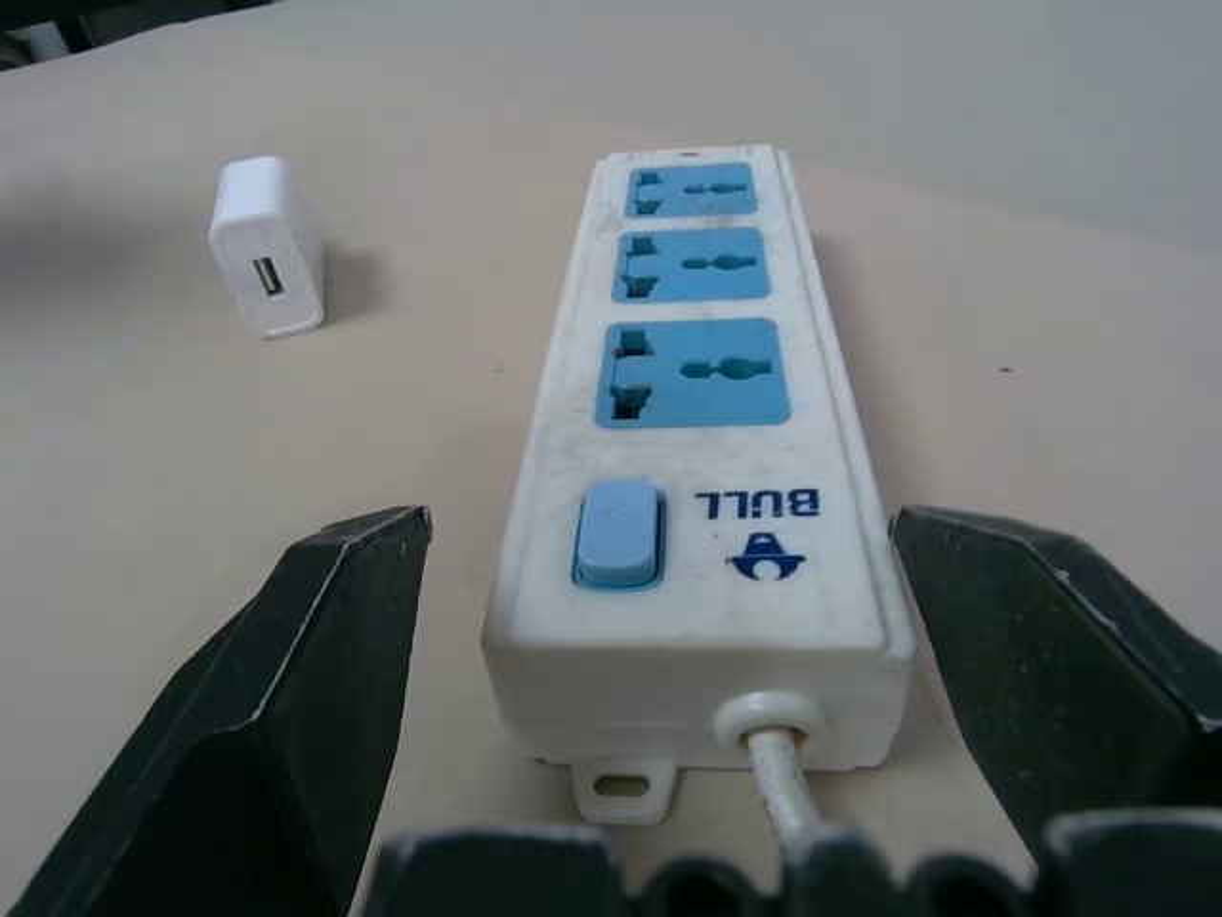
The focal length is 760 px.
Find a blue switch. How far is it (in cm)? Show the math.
Pixel: (617, 532)
Endpoints: (577, 534), (665, 534)
Size in pixels = 665 − 577 = 88 px
Physical size ≈ 1.3 cm
Distance from the camera = focal length × physical size / size in pixels = 760 × 1.3 / 88 = 11.2 cm
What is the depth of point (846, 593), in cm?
10.0
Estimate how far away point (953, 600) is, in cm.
8.6
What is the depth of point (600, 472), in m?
0.112
